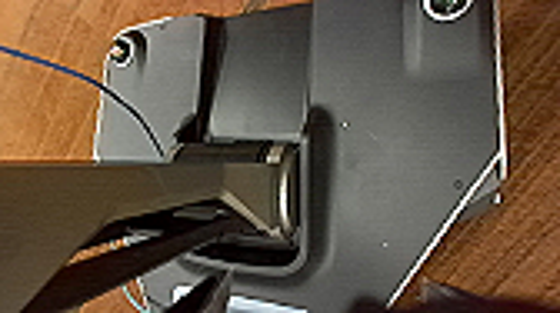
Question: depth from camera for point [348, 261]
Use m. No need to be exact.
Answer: About 0.38 m

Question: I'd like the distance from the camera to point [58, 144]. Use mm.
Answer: About 1004 mm

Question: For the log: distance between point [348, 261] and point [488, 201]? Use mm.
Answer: About 183 mm

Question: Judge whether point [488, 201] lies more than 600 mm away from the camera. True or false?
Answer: False

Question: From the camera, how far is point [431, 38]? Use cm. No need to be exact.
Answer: About 38 cm

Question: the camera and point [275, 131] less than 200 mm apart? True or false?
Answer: False

